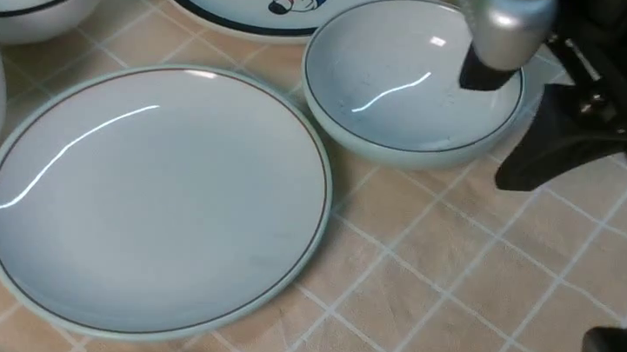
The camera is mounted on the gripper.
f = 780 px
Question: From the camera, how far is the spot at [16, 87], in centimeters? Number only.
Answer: 48.8

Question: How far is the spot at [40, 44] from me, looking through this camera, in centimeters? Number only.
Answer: 51.3

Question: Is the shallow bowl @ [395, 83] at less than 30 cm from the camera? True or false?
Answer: False

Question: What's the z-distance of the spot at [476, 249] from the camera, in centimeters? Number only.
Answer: 42.4

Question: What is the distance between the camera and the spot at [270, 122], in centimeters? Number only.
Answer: 45.8

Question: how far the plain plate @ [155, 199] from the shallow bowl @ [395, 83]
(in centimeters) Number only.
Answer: 16.6

